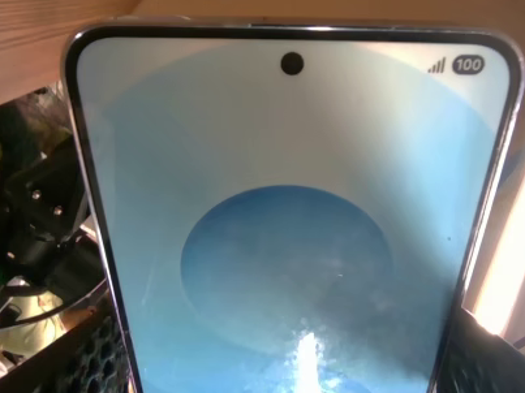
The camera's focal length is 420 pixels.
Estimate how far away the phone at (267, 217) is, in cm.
7.1
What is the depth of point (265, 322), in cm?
8.1
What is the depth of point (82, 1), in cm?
61.6
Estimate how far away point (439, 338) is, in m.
0.085
